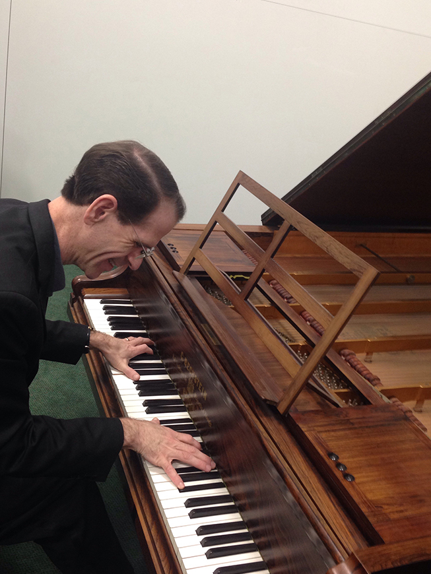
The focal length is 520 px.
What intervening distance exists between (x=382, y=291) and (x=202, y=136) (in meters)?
2.51

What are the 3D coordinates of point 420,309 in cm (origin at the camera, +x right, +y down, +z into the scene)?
(96, 11, 243)

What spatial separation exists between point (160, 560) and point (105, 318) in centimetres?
109

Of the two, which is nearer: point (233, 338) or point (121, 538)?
point (233, 338)

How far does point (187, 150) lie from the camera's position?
4.49 m

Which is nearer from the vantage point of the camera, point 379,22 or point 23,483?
point 23,483

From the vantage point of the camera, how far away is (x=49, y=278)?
1465 millimetres

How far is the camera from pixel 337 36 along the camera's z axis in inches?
172

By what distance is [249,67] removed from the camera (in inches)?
169

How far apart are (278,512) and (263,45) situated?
12.8ft

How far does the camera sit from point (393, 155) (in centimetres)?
208

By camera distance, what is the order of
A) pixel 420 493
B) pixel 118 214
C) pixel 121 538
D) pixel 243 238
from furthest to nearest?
pixel 121 538 → pixel 243 238 → pixel 118 214 → pixel 420 493

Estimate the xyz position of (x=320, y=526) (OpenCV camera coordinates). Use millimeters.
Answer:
(230, 524, 1129)

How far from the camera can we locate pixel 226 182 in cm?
472

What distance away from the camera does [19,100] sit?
395 cm

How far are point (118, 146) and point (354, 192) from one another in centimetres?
124

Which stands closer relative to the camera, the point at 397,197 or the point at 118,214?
the point at 118,214

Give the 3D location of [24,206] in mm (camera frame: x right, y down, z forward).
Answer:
(-558, -236, 1546)

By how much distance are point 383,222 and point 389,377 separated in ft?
3.40

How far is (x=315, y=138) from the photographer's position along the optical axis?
4767mm

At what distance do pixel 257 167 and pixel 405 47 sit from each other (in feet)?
5.31

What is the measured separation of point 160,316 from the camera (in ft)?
6.60

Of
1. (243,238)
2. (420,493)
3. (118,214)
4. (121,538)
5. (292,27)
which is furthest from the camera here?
(292,27)
